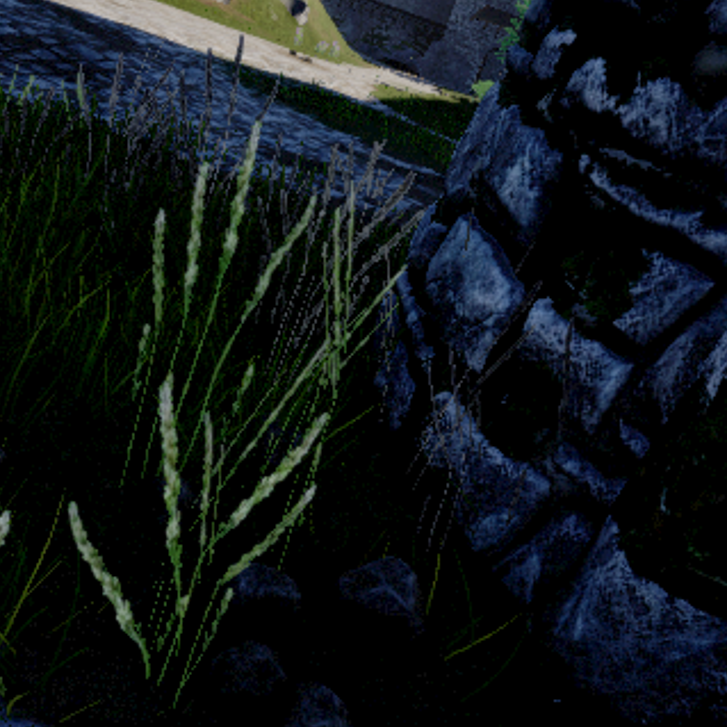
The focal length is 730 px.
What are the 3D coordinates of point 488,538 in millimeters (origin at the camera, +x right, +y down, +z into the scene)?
(485, 693, 2807)

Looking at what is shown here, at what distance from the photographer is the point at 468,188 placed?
366 centimetres

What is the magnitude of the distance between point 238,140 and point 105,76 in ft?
6.88

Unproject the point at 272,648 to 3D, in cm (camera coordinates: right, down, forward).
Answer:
(-26, 83, 203)

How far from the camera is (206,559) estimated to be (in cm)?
227

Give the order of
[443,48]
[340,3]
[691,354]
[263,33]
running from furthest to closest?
[340,3] > [443,48] > [263,33] > [691,354]

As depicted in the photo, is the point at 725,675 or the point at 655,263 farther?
the point at 655,263

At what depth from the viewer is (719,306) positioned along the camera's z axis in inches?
89.3

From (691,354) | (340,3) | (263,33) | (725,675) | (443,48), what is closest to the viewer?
(725,675)

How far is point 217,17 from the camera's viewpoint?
89.3 ft

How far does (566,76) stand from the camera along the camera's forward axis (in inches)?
120

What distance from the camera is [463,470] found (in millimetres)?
2933

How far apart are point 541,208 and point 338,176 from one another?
6.58 m

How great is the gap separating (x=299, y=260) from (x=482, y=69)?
208 ft

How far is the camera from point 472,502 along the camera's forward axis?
291 cm

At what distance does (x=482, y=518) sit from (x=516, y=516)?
0.53ft

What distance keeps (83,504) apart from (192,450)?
0.48 meters

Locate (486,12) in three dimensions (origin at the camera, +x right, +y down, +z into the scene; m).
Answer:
(9.47, -27.01, 60.14)

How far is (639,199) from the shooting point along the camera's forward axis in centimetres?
258

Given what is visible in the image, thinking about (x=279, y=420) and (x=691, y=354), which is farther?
(x=279, y=420)

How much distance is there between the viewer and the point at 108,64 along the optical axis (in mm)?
10110

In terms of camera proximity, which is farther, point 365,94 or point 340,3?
point 340,3

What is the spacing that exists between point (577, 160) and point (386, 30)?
225 feet
